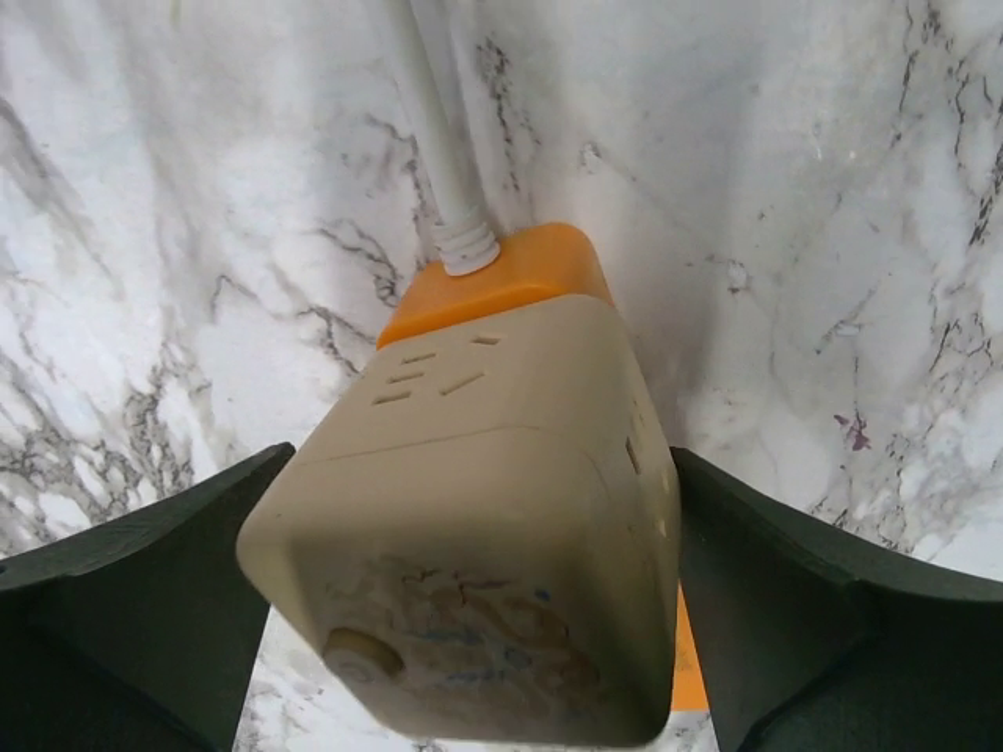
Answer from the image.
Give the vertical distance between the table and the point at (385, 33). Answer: 0 mm.
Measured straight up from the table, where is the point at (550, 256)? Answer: 18 mm.
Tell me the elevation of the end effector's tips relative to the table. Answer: 33 mm.
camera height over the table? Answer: 140 mm.
